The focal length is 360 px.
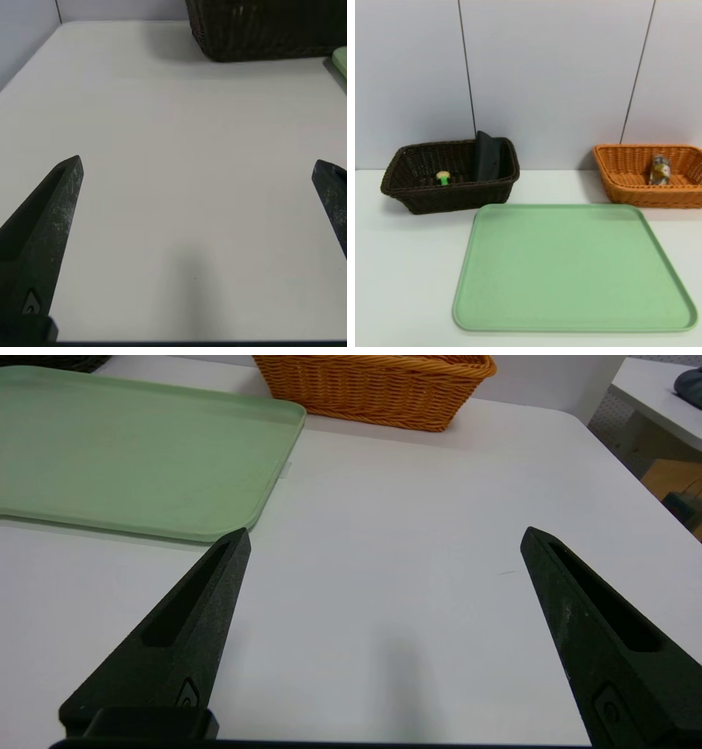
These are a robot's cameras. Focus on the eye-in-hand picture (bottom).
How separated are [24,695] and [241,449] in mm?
260

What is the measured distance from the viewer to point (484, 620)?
0.755ft

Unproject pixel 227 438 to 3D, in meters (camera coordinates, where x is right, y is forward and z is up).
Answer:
(-0.133, 0.373, 0.122)

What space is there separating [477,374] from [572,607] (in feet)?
1.167

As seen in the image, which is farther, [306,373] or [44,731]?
[306,373]

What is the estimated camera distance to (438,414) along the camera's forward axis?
42.2 cm

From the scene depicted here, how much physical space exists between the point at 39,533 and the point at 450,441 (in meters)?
0.400

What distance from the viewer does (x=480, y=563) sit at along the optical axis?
10.62 inches

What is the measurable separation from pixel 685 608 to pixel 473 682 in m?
0.187

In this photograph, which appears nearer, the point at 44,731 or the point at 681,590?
the point at 44,731

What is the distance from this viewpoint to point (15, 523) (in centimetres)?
25.0

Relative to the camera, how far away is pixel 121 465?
316mm

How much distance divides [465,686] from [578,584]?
12.3 centimetres

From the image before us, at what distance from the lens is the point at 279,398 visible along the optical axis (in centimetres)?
44.1

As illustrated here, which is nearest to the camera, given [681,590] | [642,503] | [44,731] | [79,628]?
[44,731]

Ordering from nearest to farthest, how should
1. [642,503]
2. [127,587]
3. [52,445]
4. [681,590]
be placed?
[127,587], [681,590], [52,445], [642,503]

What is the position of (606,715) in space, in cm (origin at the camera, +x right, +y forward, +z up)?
(5.3, 7.4, -3.4)

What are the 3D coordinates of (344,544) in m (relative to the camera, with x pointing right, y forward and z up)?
(-0.007, 0.270, 0.007)

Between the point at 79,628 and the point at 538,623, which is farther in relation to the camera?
the point at 538,623

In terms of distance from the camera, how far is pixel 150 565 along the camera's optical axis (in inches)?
9.27

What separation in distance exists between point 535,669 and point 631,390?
755 millimetres

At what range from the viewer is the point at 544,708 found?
7.45 inches

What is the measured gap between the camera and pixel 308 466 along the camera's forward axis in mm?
349
